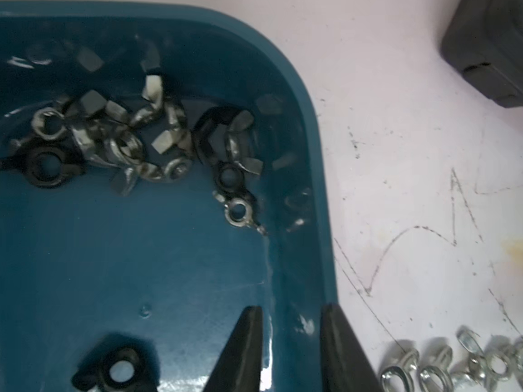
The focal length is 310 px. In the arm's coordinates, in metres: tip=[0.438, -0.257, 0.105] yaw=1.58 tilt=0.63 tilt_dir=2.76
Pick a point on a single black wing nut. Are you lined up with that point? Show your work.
Single black wing nut: pixel (118, 374)
Where the gripper would land if it went straight down: (254, 261)
Offset right in the image ~ -0.066 m
Offset up in the image ~ -0.046 m
Image right, in the arm's axes = (cos(yaw), sin(yaw)) = (cos(1.58), sin(1.58)) = (-0.009, 1.000)
Image up, in the arm's axes = (-sin(yaw), cos(yaw)) = (-1.000, -0.009)
Move = offset right * image right + offset up * image up = -0.066 * (-0.009, 1.000) + (-0.046) * (-1.000, -0.009) = (0.047, -0.066) m
Goal = tip + move = (0.438, -0.257) + (0.047, -0.066) = (0.485, -0.323) m
Length of the move = sqrt(0.047**2 + (-0.066)**2) = 0.081 m
Lined up (within 0.02 m)? 0.081 >= 0.02, so no
